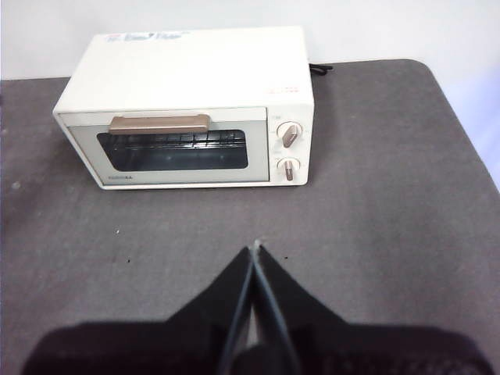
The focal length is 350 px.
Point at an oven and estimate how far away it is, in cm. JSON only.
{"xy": [196, 62], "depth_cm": 53.8}
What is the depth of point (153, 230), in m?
0.591
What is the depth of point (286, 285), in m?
0.098
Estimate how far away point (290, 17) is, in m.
0.794
